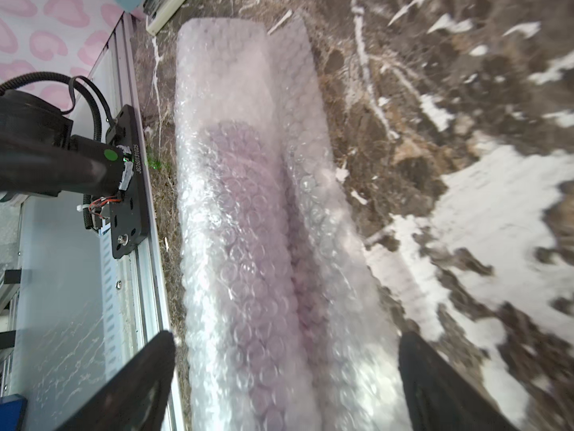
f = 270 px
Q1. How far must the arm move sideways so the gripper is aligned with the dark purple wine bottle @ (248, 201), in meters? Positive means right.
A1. -0.022

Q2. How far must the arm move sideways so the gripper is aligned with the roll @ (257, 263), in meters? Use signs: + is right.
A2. -0.016

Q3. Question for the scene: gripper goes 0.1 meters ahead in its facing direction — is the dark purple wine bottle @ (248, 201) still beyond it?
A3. No

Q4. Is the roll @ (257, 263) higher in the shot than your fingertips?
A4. Yes

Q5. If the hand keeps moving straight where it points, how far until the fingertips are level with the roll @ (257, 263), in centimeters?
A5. 5.3

